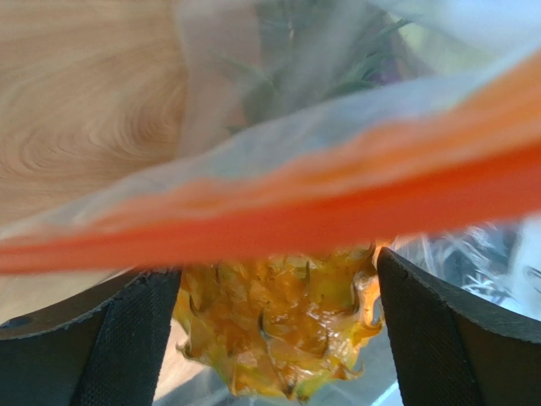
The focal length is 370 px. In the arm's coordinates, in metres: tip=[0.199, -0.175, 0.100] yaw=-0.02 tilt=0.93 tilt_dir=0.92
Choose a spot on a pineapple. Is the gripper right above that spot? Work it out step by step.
Pineapple: at (274, 314)
Spot straight below the gripper: (278, 255)
Offset right in the image ≈ -0.018 m
Offset up in the image ≈ -0.013 m
Image right, in the arm's axes = (cos(yaw), sin(yaw)) = (cos(-0.02), sin(-0.02)) = (1.000, -0.020)
Image up, in the arm's axes = (-sin(yaw), cos(yaw)) = (0.020, 1.000)
Move = offset right × image right + offset up × image up = -0.018 × (1.000, -0.020) + (-0.013) × (0.020, 1.000) = (-0.018, -0.013) m
Target = tip + move = (0.199, -0.175) + (-0.018, -0.013) = (0.181, -0.188) m
Length of the move = √((-0.018)² + (-0.013)²) = 0.022 m
Lined up (within 0.02 m)? 0.022 ≥ 0.02, so no
